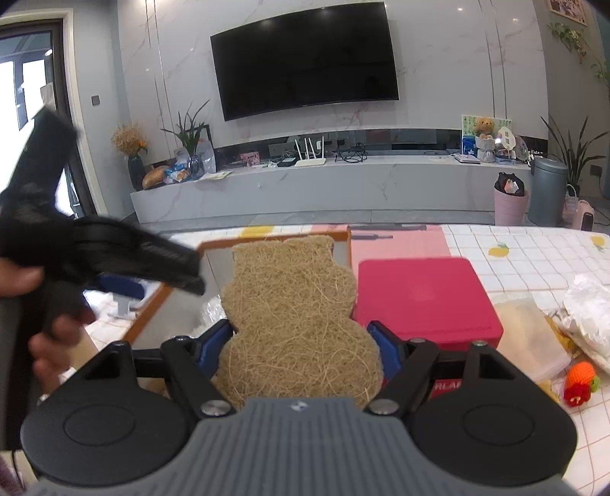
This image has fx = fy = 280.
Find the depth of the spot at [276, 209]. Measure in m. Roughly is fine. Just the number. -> 1.9
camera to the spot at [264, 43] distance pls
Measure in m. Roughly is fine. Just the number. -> 1.5
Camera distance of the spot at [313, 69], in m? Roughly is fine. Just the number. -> 1.5
